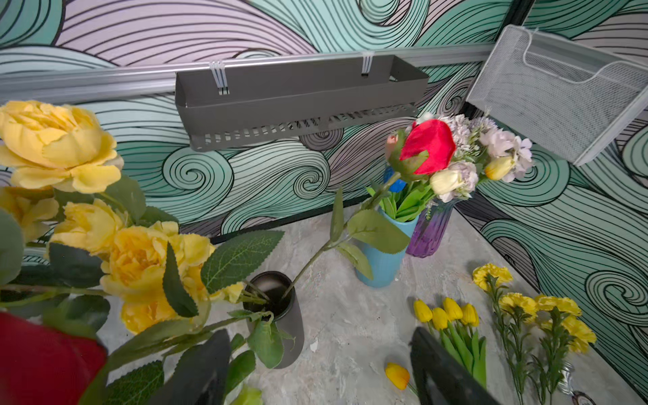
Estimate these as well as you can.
Give the two-axis move, ignoring depth, that centers the gripper on the grey basket at (271, 102).
=> Move the gripper 0.066 meters to the left and 0.068 meters up.
Give the two-axis move, ignoring depth, that centers the gripper on the big yellow rose at (59, 151).
=> Move the gripper 0.154 meters to the left and 0.055 meters up.
Measure the sideways offset of the blue vase from the jaws.
=> Looks like 0.140 meters to the right.
Camera-to-blue vase range?
=> Depth: 0.483 meters.
How far forward must the end effector still travel before its fingertips draw even with the big yellow rose at (59, 151)?
=> Looks like 0.071 meters.
Camera distance of the grey basket at (271, 102)?
=> The grey basket at (271, 102) sits about 0.308 meters away.
